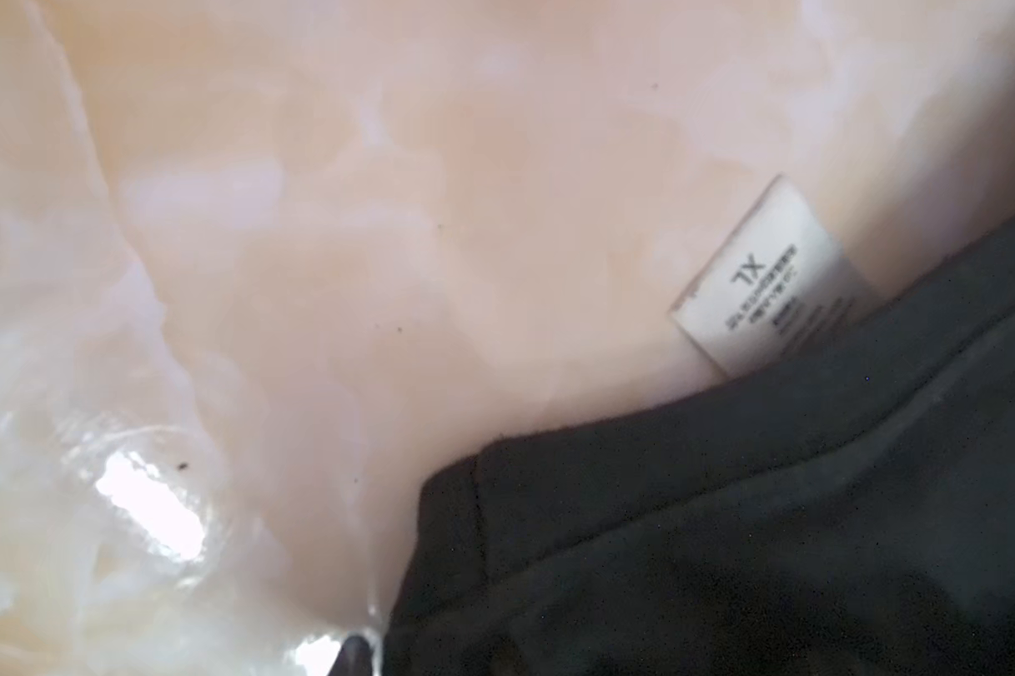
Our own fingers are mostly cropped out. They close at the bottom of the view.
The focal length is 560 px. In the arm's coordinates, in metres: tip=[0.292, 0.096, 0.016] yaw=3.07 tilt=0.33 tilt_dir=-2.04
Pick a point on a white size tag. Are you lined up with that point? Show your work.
White size tag: at (773, 274)
Where the gripper would land: (423, 673)
Gap right in the picture ≈ 0.065 m
Gap up in the picture ≈ 0.062 m
Picture right, in the arm's axes = (cos(yaw), sin(yaw)) = (cos(3.07), sin(3.07)) = (-0.997, 0.072)
Picture up, in the arm's axes = (-sin(yaw), cos(yaw)) = (-0.072, -0.997)
Move = gap right * picture right + gap up * picture up = 0.065 * (-0.997, 0.072) + 0.062 * (-0.072, -0.997) = (-0.069, -0.057) m
Goal = tip + move = (0.292, 0.096) + (-0.069, -0.057) = (0.223, 0.039) m
Distance to move = sqrt((-0.069)^2 + (-0.057)^2) = 0.089 m
Lined up (within 0.02 m)? 0.089 >= 0.02, so no
